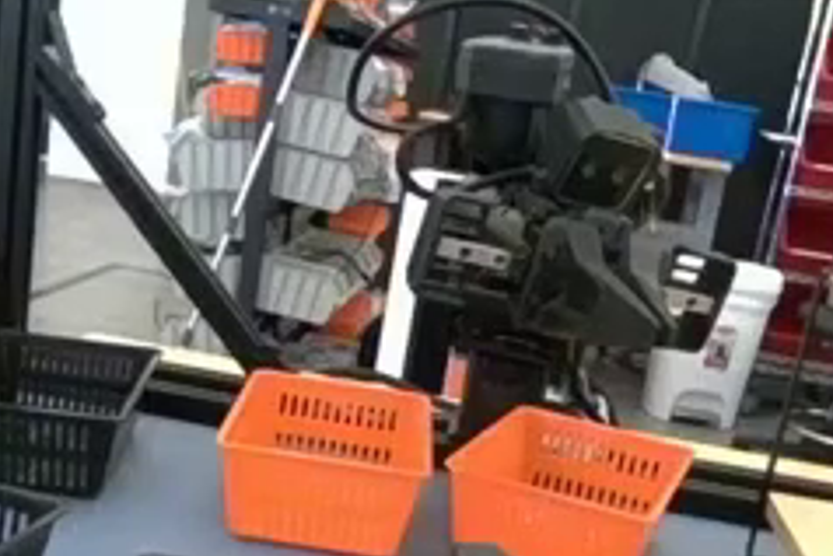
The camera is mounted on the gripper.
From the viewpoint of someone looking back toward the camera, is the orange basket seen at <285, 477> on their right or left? right
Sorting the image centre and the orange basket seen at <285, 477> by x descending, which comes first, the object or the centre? the centre
